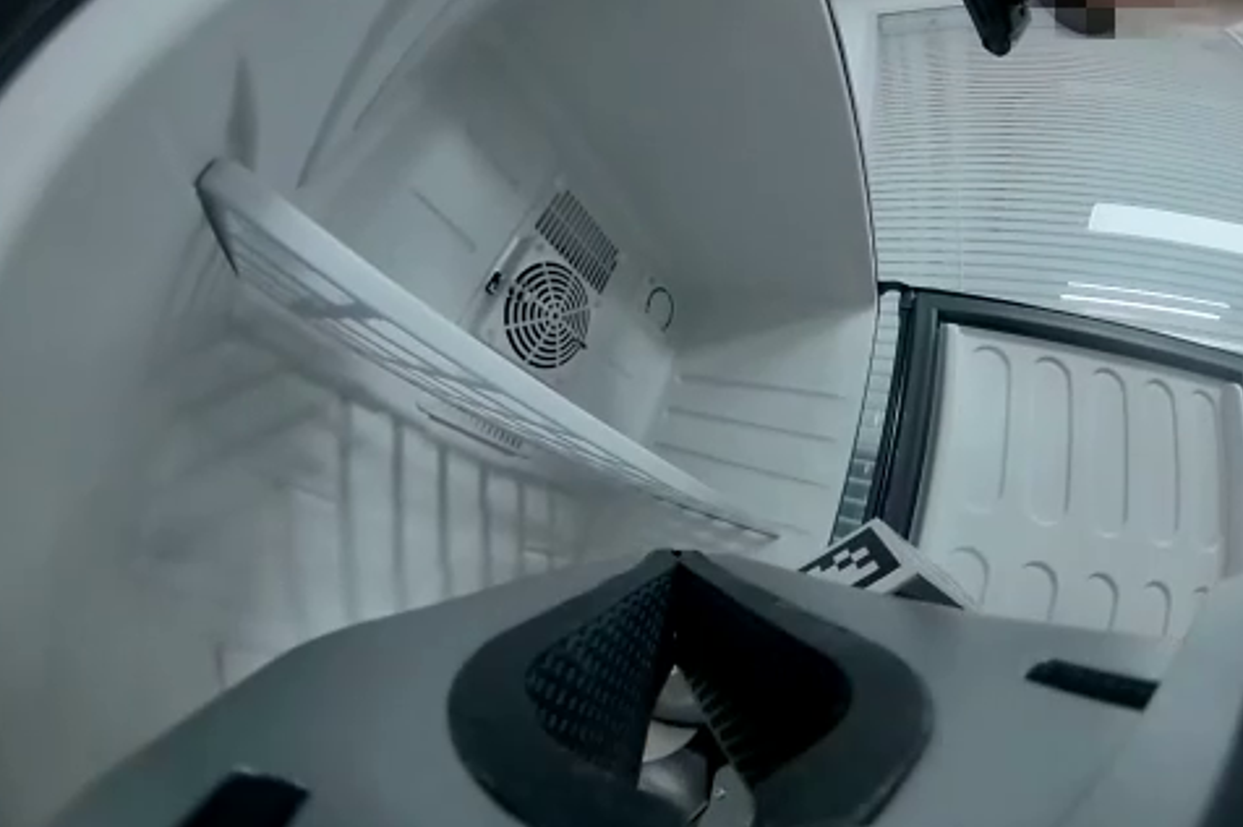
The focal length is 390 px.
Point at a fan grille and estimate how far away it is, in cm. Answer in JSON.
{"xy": [547, 301], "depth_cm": 28.6}
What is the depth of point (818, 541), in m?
0.289
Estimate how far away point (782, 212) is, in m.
0.295
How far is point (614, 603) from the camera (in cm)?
7.7
